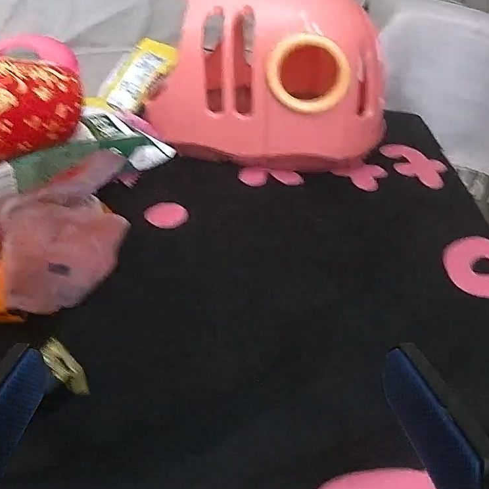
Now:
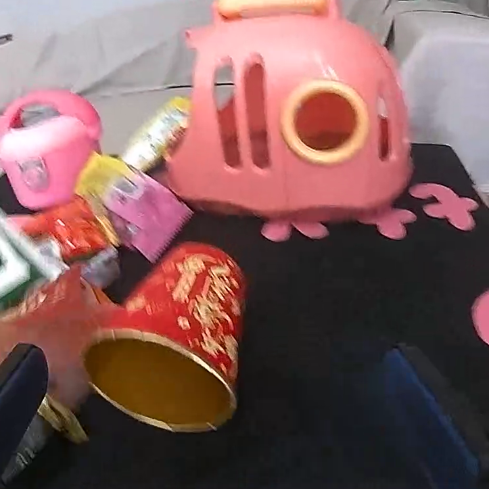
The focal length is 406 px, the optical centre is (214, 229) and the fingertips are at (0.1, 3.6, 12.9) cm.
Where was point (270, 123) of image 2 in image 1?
[255, 71]
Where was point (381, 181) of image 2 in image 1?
[356, 135]
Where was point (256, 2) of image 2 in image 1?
out of view
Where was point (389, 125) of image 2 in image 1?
[367, 84]
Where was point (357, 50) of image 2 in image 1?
[342, 11]
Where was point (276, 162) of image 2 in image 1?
[258, 109]
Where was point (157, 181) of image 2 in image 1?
[136, 125]
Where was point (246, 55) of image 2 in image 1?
[237, 6]
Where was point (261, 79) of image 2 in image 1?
[249, 30]
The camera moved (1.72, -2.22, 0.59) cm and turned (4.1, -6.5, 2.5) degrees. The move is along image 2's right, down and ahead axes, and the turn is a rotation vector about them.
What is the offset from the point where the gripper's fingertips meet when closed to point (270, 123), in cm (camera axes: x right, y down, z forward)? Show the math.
Same point in image 1: (255, 71)
Lens distortion: small
Without the rotation = (255, 71) rotated by (-4.1, 6.5, -2.5) degrees = (294, 99)
Shift in x = 294 - 270 = 24 px
Pixels from centre = 294 - 214 = 80 px
Depth = (focal length * move right - pixels from centre * move ahead) / shift = (406 * 1.72 - 80 * 0.59) / 24 = (698.32 - 47.2) / 24 = 651.12 / 24 = 27.1 cm
Right of the camera ~ 3.9 cm
Down from the camera ~ -7.4 cm
Offset = (right, down, depth) - fingertips = (3.9, -7.4, 27.1) - (0.1, 3.6, 12.9) = (3.8, -11.0, 14.2) cm
Between the fingers? no
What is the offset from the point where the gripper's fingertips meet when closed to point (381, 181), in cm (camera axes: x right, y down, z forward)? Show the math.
Same point in image 1: (356, 135)
Lens distortion: too large to triangulate
Depth by eye ~ 27.9 cm
Right of the camera ~ 12.3 cm
Down from the camera ~ -3.6 cm
Offset = (right, down, depth) - fingertips = (12.3, -3.6, 27.9) - (0.1, 3.6, 12.9) = (12.2, -7.2, 15.0) cm
Between the fingers? no
